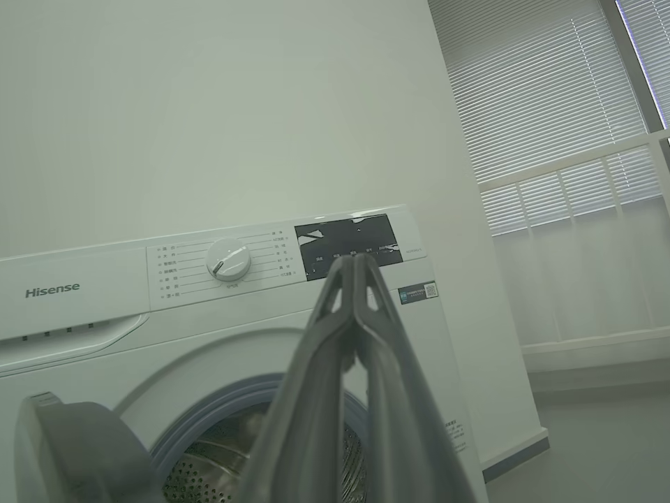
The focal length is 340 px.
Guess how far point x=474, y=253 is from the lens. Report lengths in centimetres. 115.4 cm
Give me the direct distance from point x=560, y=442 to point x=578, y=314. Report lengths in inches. 26.4 in
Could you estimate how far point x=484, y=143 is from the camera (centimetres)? 159.3 cm
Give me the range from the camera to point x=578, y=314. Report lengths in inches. 61.0 in
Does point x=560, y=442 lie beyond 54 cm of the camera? yes
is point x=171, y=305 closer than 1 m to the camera yes
